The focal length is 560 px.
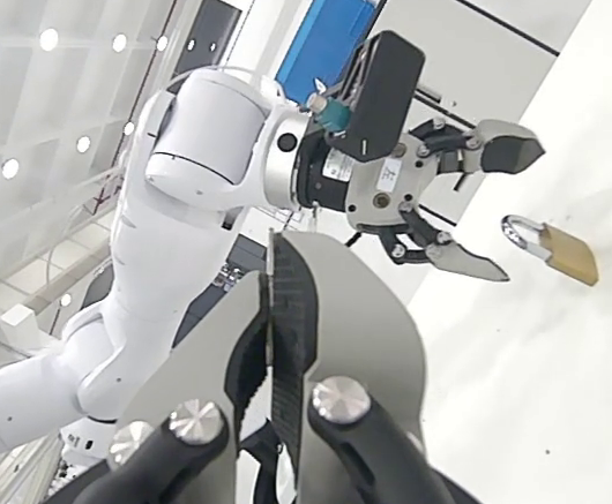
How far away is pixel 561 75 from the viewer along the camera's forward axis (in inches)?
22.71

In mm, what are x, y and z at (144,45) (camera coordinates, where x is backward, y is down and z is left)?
(-6717, -2585, 1930)

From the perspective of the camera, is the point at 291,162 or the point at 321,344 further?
the point at 291,162

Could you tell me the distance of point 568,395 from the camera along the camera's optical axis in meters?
0.338

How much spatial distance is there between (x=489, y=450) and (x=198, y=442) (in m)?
0.358

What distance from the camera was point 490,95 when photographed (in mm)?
2242

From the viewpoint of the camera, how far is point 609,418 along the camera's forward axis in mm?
298

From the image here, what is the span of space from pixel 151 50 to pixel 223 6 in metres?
1.029

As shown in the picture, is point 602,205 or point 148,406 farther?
point 602,205

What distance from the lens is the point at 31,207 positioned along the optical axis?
6.205 metres

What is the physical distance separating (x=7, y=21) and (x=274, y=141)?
17.656 feet

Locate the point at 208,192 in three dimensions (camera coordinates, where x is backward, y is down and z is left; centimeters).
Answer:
(-42.9, -4.8, 7.2)

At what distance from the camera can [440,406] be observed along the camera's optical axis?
19.50 inches

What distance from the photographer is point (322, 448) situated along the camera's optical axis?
86 millimetres

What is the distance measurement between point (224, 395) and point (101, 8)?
6649mm

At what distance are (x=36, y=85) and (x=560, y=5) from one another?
470.0cm

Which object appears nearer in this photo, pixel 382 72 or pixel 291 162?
pixel 382 72

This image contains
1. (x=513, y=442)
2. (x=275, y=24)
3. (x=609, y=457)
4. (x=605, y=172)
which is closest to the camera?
(x=609, y=457)

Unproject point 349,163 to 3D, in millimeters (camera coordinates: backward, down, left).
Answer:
(-399, -64, -34)

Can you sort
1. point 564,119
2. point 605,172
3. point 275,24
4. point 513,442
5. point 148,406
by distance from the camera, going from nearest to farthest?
point 148,406 → point 513,442 → point 605,172 → point 564,119 → point 275,24

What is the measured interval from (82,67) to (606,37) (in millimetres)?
6352

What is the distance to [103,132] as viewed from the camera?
6.869 meters

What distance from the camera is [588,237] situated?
398 mm
